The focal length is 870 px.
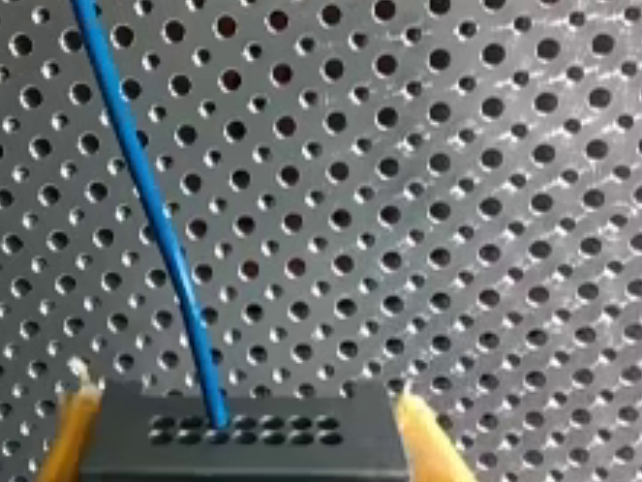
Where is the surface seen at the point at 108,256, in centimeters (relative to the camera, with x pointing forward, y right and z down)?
(36.7, -9.0, 0.7)

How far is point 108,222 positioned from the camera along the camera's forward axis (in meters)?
0.362

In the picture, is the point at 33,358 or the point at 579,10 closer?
the point at 579,10

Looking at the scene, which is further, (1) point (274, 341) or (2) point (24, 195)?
(1) point (274, 341)

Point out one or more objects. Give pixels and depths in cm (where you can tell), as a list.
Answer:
- connector (245, 451)
- table (559, 216): 36.9 cm

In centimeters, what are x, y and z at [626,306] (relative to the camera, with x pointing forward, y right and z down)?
(38.4, 12.8, 2.8)

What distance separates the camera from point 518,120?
14.00 inches

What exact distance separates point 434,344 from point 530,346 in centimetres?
4.0

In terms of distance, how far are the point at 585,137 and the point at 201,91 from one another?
151 mm

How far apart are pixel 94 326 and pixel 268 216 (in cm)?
9.3

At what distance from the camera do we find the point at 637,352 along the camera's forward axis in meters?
0.391

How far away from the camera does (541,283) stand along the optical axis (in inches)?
14.90

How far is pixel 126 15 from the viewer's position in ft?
1.102

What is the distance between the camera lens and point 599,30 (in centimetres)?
34.6

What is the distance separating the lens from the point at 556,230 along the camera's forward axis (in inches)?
14.61

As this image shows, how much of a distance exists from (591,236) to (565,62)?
0.072 m

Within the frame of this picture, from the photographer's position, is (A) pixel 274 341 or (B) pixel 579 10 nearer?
(B) pixel 579 10

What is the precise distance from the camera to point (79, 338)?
1.243 ft
